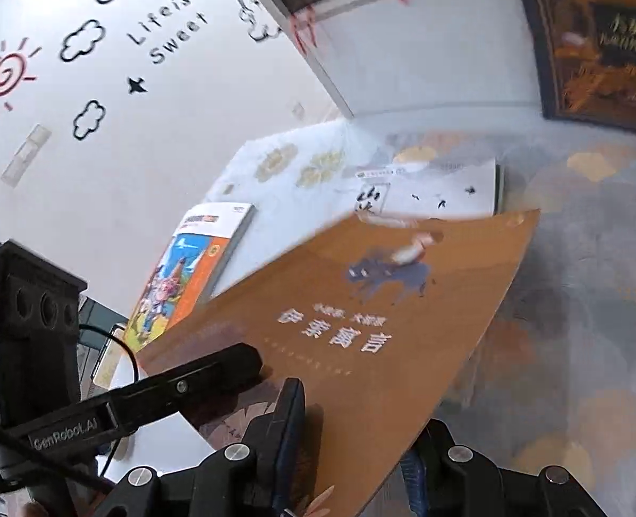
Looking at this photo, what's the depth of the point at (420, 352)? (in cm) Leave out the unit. 11.9
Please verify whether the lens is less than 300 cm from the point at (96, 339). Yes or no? Yes
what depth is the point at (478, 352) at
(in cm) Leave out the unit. 19.2
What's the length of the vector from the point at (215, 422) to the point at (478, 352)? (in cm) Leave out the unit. 16.7
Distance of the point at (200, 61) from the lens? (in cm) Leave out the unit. 134.9
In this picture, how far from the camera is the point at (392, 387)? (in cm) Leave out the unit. 10.8
